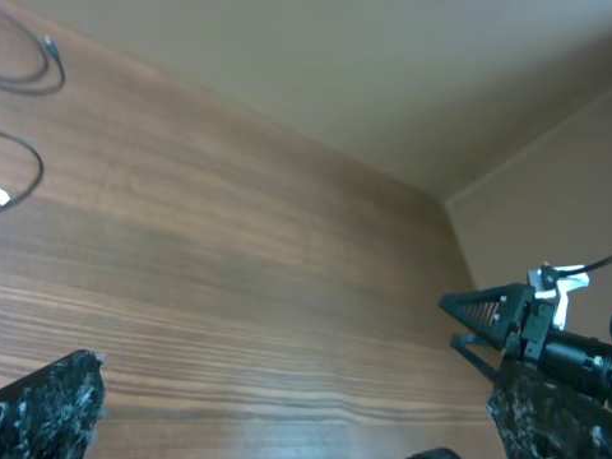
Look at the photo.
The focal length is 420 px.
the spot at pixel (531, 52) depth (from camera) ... 34.8 inches
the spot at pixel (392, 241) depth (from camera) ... 38.7 inches
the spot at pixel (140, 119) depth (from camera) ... 28.2 inches
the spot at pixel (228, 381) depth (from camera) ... 21.9 inches
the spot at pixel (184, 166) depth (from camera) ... 28.3 inches
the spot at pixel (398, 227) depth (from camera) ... 40.7 inches
